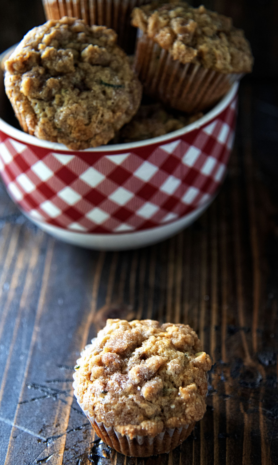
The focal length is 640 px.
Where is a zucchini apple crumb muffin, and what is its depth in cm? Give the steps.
Location: (142, 385)
Edge pixels: (130, 454), (154, 321)
Span in pixels = √((154 - 130)² + (454 - 321)²) = 135 px
Actual span ≈ 6.8 cm
Depth = focal length · actual span / span in pixels = 640 · 6.8 / 135 = 32.2 cm
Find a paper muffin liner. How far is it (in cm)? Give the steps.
Location: (138, 441)
Edge pixels: (77, 402), (174, 447)
Span in pixels = √((174 - 77)² + (447 - 402)²) = 107 px
Actual span ≈ 5.4 cm
Depth = focal length · actual span / span in pixels = 640 · 5.4 / 107 = 32.3 cm
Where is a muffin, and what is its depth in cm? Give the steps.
Location: (71, 83)
Edge pixels: (16, 48), (129, 120)
Span in pixels = √((129 - 16)² + (120 - 48)²) = 134 px
Actual span ≈ 7.4 cm
Depth = focal length · actual span / span in pixels = 640 · 7.4 / 134 = 35.3 cm
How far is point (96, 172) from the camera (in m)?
0.374
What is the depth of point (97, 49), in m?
0.358
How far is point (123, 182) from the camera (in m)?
0.383
